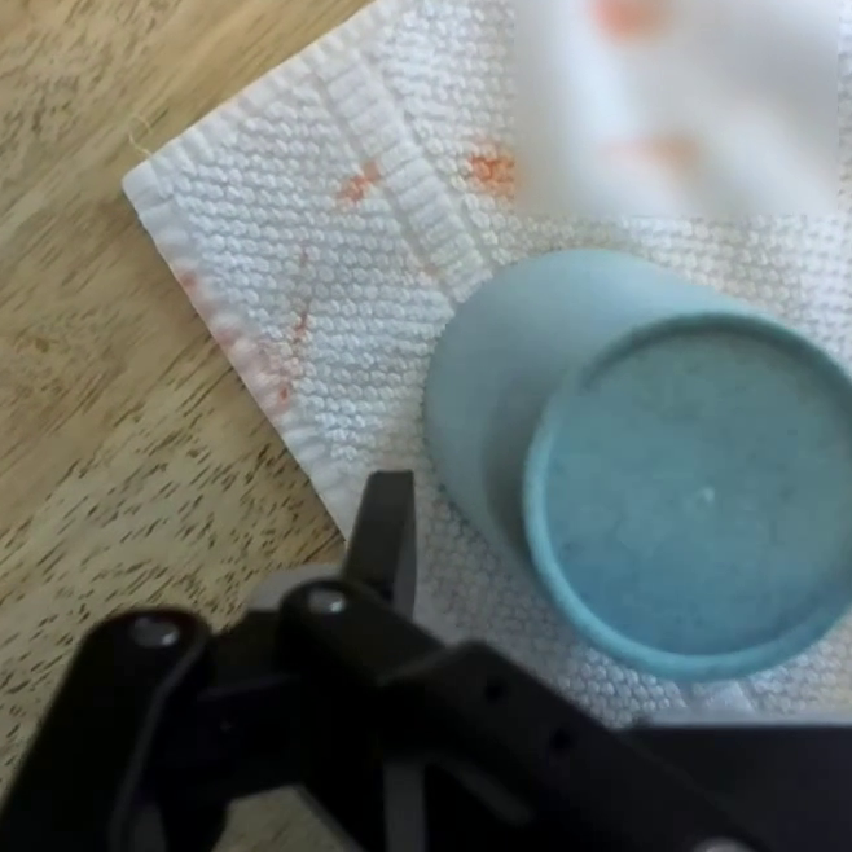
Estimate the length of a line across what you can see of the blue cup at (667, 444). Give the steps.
Actual span ~ 4.9 cm
Edge pixels: (537, 575), (785, 327)
Span in the image = sqrt((785 - 537)**2 + (575 - 327)**2) = 351 px
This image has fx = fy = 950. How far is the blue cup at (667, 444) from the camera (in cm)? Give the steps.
Depth = focal length * actual span / span in the image = 950 * 4.9 / 351 = 13.3 cm
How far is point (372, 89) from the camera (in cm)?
25.1
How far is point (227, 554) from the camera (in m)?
0.27
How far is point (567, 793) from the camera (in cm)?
7.8
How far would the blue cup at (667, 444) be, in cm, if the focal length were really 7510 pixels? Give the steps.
Depth = focal length * actual span / span in the image = 7510 * 4.9 / 351 = 104.8 cm
